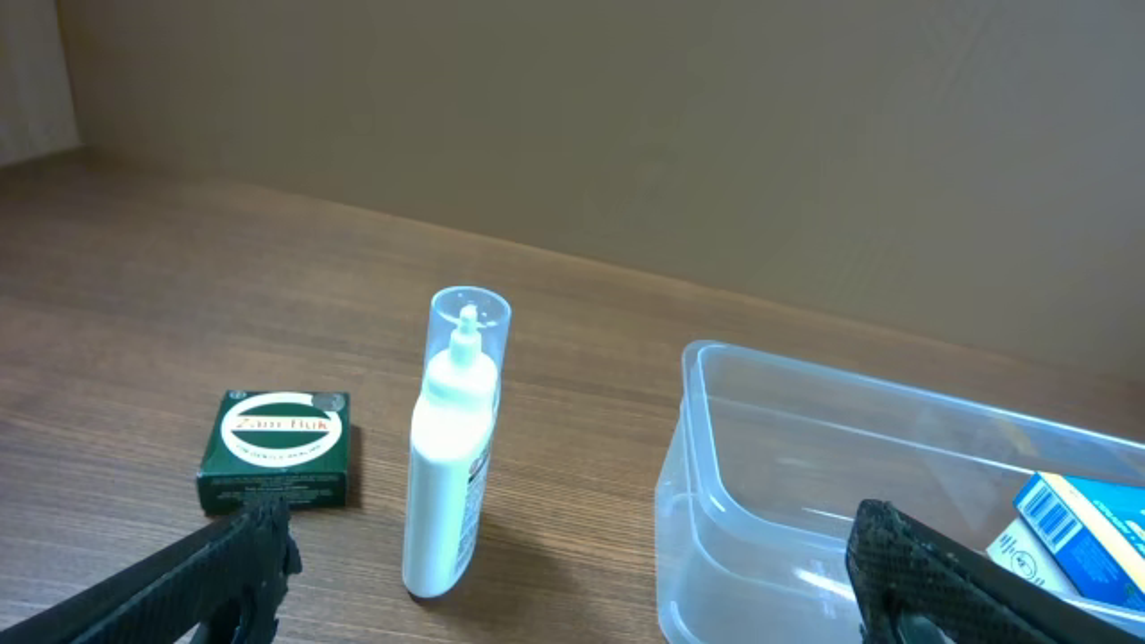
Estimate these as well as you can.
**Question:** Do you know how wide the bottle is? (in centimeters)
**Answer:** I'd say 2.9 centimetres.

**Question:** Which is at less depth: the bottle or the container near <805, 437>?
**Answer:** Going with the bottle.

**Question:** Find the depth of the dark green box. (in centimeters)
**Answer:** 27.5 centimetres from the camera.

